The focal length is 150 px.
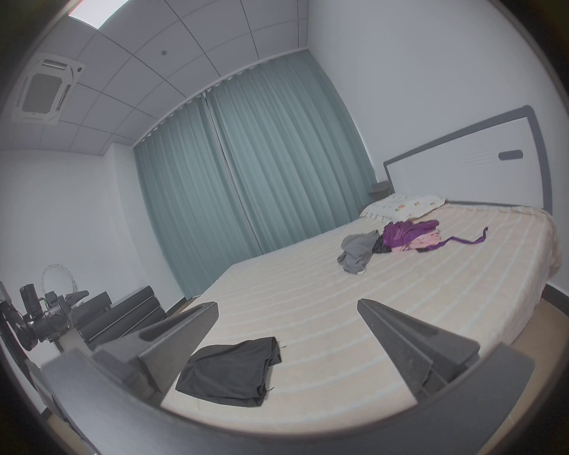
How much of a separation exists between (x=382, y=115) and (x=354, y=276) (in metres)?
1.445

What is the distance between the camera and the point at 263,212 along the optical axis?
1847mm

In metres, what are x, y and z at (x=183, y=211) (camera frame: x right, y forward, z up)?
(-1.433, 1.942, 0.226)

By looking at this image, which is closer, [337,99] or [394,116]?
[394,116]

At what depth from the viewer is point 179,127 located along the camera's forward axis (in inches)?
69.39

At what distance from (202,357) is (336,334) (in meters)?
0.439

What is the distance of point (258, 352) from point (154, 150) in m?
2.980

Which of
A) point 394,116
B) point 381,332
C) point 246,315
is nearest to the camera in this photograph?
point 381,332

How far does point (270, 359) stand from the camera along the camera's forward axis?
340 mm

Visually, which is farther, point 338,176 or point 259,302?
point 338,176

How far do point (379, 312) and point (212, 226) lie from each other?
2.106 metres

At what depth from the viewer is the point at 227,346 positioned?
413 millimetres

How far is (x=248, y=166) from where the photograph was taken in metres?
1.774

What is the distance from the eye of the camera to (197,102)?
1.681 metres

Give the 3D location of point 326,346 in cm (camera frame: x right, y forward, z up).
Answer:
(11.2, 33.7, -31.5)

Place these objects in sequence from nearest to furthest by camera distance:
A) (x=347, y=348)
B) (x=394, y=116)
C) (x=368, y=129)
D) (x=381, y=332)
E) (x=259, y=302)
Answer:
(x=381, y=332)
(x=347, y=348)
(x=259, y=302)
(x=394, y=116)
(x=368, y=129)

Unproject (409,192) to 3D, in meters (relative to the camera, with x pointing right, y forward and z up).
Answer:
(1.140, 1.140, 0.317)

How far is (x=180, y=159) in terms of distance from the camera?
1834 mm

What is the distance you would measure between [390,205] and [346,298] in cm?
93.3

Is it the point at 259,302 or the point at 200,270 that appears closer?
the point at 259,302

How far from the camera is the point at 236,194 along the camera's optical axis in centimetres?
184.2

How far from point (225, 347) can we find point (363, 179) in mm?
2028

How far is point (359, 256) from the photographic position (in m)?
0.628
